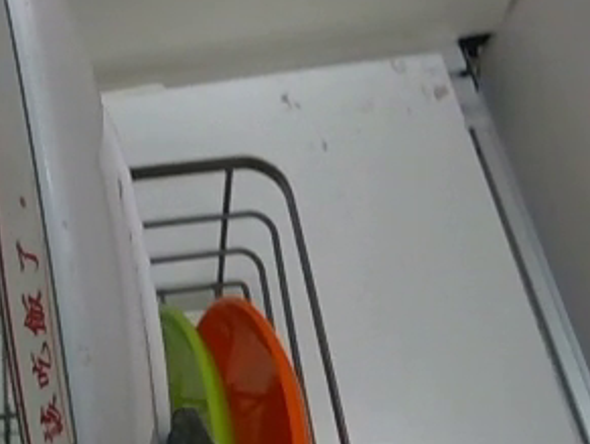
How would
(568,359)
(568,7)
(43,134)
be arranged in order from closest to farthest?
(43,134), (568,359), (568,7)

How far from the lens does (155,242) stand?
1.582 ft

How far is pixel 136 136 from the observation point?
52.2cm

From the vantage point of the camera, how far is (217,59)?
1.789ft

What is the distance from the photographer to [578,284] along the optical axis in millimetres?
505

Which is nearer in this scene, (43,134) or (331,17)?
(43,134)

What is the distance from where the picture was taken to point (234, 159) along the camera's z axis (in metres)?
0.378

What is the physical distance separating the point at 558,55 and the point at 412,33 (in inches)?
3.78

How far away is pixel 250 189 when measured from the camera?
509 millimetres

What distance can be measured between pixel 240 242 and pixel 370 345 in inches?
3.90

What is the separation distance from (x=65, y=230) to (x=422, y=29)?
1.661 feet

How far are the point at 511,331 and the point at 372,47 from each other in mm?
218

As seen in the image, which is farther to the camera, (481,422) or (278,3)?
(278,3)

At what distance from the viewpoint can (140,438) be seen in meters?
0.104

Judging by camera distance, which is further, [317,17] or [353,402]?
[317,17]

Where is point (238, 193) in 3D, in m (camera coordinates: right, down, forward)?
(-0.036, -0.017, 0.507)

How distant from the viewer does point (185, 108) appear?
1.761 feet

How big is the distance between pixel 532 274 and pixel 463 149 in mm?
91

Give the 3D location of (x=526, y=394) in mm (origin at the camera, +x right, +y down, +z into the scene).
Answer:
(127, 96, 456)

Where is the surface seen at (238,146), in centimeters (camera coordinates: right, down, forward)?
(-3.8, -4.7, 52.5)

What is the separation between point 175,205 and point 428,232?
0.508ft

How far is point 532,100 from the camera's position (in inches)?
21.97

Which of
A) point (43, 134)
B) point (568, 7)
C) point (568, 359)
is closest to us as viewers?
point (43, 134)
